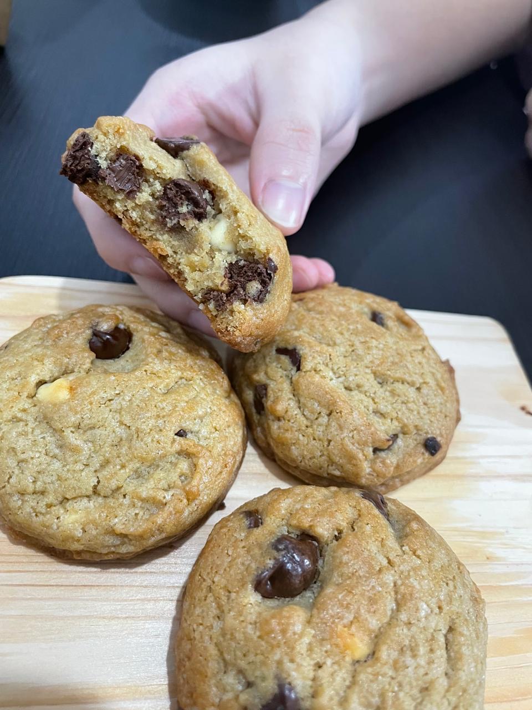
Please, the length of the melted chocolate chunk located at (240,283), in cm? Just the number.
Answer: 1.9
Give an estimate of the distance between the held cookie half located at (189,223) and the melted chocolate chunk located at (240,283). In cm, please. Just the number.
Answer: 2.2
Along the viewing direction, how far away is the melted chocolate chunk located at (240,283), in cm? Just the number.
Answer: 20.0
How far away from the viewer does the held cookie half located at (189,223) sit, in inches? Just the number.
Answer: 7.8
